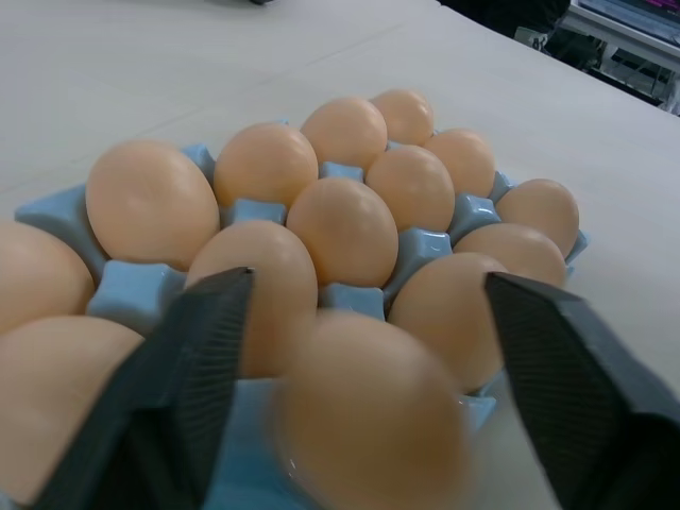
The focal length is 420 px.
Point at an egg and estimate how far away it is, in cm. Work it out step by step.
Location: (152, 204)
Endpoints: (143, 263), (163, 142)
Apparent size = sqrt((163 - 143)^2 + (263 - 142)^2) = 123 px
True size ≈ 3.9 cm
Distance = focal length * true size / apparent size = 420 * 3.9 / 123 = 13.3 cm
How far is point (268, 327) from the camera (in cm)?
10.7
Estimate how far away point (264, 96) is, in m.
0.272
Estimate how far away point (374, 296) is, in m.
0.135
